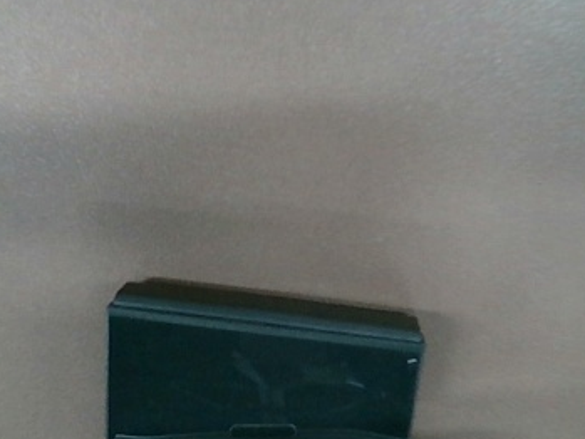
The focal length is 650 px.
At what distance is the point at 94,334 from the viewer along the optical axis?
161mm

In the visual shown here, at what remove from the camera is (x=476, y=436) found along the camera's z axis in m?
0.158

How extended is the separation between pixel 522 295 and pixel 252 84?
78mm

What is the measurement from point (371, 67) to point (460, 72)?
19 mm

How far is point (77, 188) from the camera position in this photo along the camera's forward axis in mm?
154

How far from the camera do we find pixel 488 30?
13.8cm

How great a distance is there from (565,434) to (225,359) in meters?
0.085

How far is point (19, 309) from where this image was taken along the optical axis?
162mm

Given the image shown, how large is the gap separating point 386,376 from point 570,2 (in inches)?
3.37

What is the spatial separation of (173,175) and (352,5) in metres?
0.054

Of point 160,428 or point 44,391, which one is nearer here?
point 160,428

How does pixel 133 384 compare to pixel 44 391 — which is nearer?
pixel 133 384

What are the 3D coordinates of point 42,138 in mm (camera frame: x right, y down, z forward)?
(-59, -19, 152)

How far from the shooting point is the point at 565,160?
14.2cm

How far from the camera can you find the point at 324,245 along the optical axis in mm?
151

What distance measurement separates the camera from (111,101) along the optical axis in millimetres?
148

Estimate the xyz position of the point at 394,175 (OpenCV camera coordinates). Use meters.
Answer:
(0.023, -0.010, 0.146)

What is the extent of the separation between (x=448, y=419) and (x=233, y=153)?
8.3 cm

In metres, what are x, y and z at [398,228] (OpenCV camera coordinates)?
(0.024, 0.002, 0.149)

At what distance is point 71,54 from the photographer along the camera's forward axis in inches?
5.79
